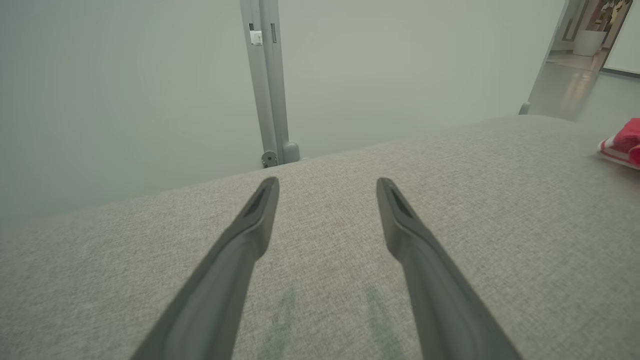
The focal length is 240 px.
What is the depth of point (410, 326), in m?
0.122
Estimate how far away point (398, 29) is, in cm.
57.4
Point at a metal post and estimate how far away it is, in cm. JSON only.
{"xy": [268, 85], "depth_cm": 51.9}
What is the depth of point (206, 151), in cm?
52.3
